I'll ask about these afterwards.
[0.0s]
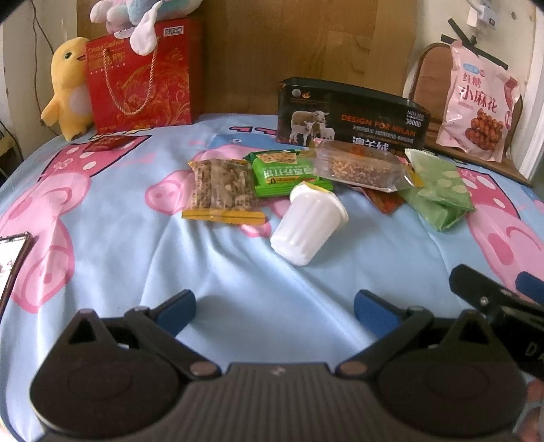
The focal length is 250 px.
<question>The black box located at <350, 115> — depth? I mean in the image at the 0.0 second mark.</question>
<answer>270 mm.</answer>
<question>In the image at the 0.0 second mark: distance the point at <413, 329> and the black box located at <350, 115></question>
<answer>264 mm.</answer>
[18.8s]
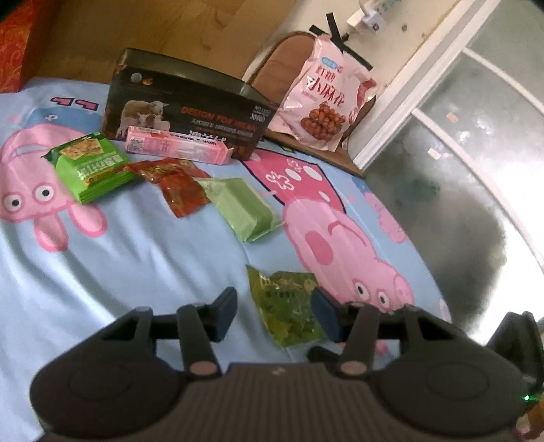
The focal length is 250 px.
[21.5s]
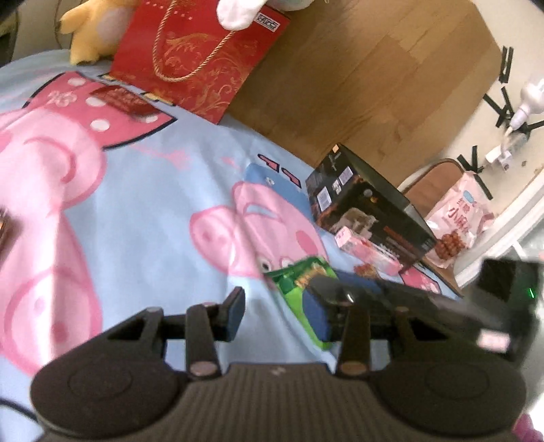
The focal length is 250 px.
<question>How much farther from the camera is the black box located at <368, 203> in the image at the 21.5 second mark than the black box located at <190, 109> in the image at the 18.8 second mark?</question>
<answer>60 mm.</answer>
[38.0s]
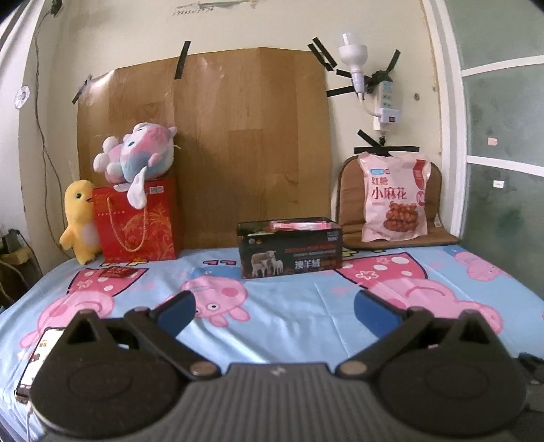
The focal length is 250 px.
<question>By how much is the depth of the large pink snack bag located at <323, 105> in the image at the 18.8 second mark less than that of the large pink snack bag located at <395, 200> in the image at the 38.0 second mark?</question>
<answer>131 mm.</answer>
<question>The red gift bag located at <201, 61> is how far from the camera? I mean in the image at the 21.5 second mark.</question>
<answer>274 mm.</answer>
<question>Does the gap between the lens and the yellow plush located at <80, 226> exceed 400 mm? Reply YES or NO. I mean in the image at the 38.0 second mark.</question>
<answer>YES.</answer>
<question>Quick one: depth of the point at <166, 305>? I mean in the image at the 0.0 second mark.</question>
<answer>108 mm.</answer>
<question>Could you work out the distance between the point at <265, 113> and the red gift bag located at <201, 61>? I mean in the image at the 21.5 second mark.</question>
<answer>183 mm.</answer>
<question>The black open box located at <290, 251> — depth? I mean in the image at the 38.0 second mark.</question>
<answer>465 mm.</answer>
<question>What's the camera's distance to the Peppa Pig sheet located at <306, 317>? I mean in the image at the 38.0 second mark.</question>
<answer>349 mm.</answer>
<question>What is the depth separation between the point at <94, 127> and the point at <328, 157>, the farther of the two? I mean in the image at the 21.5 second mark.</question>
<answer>183 mm.</answer>
